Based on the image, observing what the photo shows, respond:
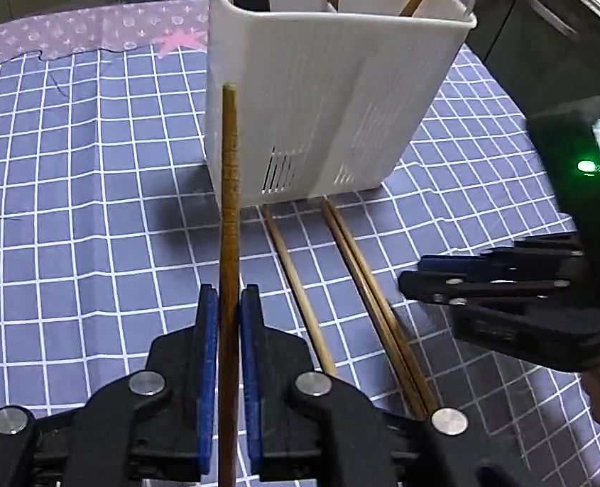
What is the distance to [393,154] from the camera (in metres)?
0.302

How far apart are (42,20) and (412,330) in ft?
1.562

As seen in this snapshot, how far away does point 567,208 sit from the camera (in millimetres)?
156

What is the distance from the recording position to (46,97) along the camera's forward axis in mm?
320

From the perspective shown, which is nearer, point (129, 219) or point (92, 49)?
point (129, 219)

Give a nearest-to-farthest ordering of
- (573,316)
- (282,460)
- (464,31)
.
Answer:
(282,460), (573,316), (464,31)

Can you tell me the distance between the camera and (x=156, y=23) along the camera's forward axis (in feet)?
1.304

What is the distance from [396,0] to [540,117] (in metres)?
0.142

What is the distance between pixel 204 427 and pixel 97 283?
0.695ft

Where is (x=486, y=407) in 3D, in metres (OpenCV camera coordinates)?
(0.133, 0.116, 0.270)

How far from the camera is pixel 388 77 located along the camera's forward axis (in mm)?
226

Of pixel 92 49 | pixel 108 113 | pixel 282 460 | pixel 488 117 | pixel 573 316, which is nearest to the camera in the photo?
pixel 282 460

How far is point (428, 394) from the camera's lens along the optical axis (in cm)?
26.6

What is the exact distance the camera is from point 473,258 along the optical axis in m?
0.261

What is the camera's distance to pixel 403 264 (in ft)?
1.029

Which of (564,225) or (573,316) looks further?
(564,225)

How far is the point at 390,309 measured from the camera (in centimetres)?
29.3

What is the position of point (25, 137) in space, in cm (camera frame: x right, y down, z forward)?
(-22.0, -8.2, 29.5)

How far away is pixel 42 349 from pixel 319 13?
240 millimetres

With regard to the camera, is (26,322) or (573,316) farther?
(26,322)

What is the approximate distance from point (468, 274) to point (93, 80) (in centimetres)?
34.0

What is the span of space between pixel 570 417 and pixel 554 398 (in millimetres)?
25

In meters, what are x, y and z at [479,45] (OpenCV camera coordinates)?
(0.418, -0.420, 0.846)
